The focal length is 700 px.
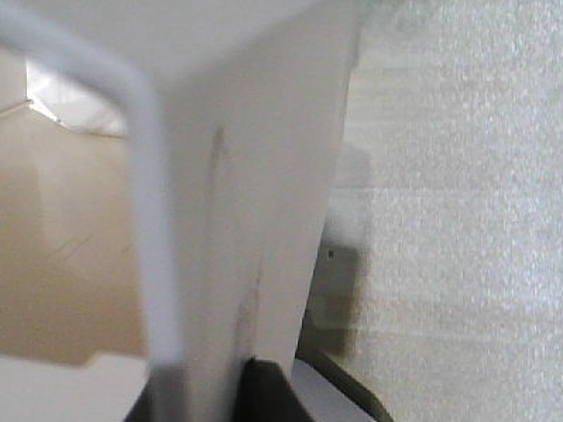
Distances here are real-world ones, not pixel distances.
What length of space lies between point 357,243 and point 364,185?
65 millimetres

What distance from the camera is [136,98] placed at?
0.070m

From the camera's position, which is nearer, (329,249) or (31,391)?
(31,391)

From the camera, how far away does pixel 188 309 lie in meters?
0.086

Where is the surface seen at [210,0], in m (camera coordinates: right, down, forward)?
(-0.012, -0.035, 0.116)

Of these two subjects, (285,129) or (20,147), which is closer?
(285,129)

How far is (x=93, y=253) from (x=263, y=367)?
29.3 centimetres

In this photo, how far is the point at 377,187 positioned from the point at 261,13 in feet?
2.203

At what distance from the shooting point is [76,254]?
1.262 feet

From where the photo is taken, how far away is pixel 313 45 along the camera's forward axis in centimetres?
16.5

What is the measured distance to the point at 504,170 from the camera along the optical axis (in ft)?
2.454

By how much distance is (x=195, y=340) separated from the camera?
0.091 meters

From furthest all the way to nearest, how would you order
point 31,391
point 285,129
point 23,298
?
point 23,298 > point 31,391 > point 285,129

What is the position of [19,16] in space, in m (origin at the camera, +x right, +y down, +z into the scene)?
(-0.028, -0.021, 0.074)

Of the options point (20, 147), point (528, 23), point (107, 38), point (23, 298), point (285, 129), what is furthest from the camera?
point (528, 23)

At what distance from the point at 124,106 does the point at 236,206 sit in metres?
0.041

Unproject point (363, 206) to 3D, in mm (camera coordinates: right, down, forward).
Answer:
(91, -4, 790)

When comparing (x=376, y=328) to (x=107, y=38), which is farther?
(x=376, y=328)

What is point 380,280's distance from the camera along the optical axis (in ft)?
2.577

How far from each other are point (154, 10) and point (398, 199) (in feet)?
2.293

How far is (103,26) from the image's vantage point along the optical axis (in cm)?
8.1

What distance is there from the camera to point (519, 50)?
0.737m
